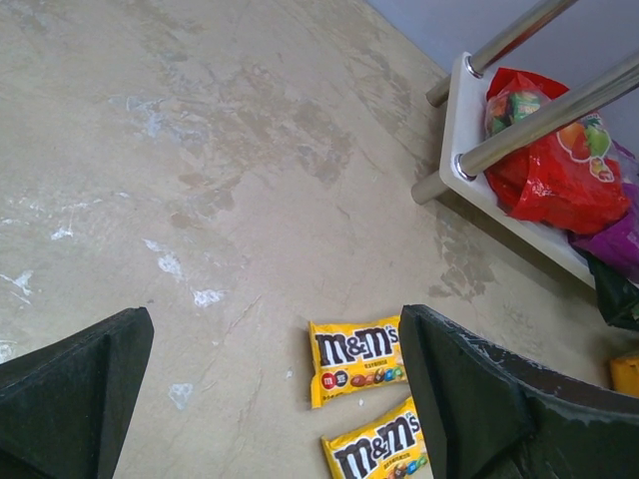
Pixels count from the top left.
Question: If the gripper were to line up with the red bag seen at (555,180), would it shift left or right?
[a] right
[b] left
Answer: [a]

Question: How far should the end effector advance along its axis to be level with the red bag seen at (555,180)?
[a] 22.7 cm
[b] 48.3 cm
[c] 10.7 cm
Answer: [a]

